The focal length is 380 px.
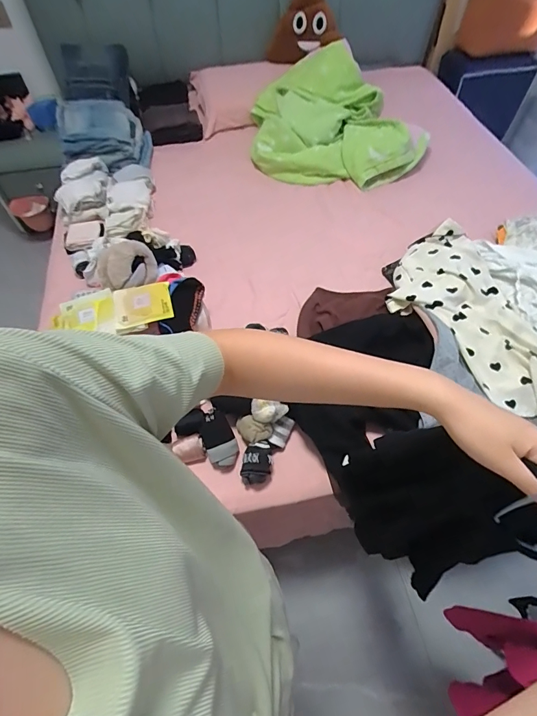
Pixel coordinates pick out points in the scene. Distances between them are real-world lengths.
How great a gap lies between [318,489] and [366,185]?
1128 mm

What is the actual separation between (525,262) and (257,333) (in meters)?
0.99

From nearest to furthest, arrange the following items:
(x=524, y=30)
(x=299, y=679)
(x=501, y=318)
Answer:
(x=501, y=318)
(x=299, y=679)
(x=524, y=30)

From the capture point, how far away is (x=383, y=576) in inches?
51.77

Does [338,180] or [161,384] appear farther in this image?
[338,180]

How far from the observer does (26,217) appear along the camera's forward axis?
6.835ft

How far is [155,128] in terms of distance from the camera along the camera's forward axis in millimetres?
1626

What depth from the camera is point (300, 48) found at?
171.5 centimetres

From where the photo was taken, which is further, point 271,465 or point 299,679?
point 299,679

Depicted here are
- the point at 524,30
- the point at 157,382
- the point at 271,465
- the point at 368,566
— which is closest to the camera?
the point at 157,382

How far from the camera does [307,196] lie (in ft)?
4.79

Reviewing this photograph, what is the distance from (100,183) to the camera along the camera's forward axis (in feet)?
4.57

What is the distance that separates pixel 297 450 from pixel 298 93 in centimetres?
138.7

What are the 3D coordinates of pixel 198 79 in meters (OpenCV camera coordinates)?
(-0.325, -1.288, 1.761)

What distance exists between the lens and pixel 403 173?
144.0cm

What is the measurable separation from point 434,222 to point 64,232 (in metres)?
1.26

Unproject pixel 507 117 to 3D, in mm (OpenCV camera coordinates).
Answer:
(1375, -1386, 2192)

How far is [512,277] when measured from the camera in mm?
1025

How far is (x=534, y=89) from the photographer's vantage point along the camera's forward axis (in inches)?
81.86

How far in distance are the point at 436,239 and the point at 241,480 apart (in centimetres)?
87.3

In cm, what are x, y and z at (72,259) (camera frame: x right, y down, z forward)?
(-62.4, -31.4, 121.6)

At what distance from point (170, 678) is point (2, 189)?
8.291ft

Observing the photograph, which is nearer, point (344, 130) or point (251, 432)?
point (251, 432)
